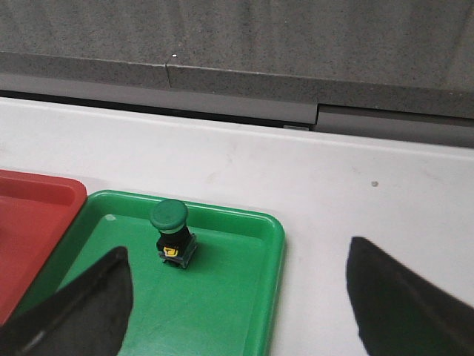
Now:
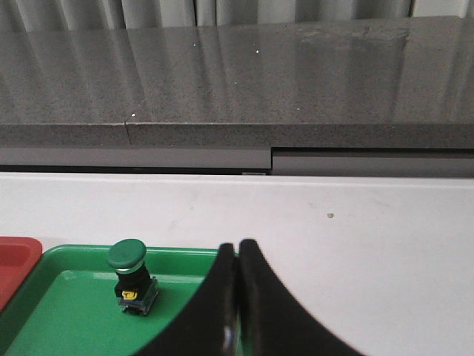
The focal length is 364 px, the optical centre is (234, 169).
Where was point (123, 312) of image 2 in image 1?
[163, 263]
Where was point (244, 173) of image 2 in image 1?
[285, 127]
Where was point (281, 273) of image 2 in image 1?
[318, 240]
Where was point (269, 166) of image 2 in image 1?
[313, 121]
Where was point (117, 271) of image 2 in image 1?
[160, 231]
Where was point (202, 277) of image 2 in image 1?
[239, 235]
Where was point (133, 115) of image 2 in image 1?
[174, 55]
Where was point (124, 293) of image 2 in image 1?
[166, 249]
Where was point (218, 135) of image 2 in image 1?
[264, 86]
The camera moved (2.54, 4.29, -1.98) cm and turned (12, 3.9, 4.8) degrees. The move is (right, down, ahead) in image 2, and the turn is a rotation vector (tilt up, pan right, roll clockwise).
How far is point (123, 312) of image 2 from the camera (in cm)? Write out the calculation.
Match in image 1: (163, 263)
Lens distortion: small
Corrected for the turn = (163, 263) rotated by (-12, -3.9, -4.8) degrees = (142, 360)
Disparity in y = 360 − 312 = 48 px
Pixels from centre = 360 − 169 = 191 px
Depth = (focal length × move down − pixels from centre × move ahead) ÷ disparity = (364 × 4.29 − 191 × (-1.98)) ÷ 48 = (1561.56 − (-378.18)) ÷ 48 = 1939.74 ÷ 48 = 40.4 cm
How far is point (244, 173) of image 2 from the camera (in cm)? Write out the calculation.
Match in image 1: (285, 127)
Lens distortion: small
Corrected for the turn = (285, 127) rotated by (-12, -3.9, -4.8) degrees = (259, 200)
Disparity in y = 200 − 173 = 27 px
Pixels from centre = 200 − 169 = 31 px
Depth = (focal length × move down − pixels from centre × move ahead) ÷ disparity = (364 × 4.29 − 31 × (-1.98)) ÷ 27 = (1561.56 − (-61.38)) ÷ 27 = 1622.94 ÷ 27 = 60.1 cm
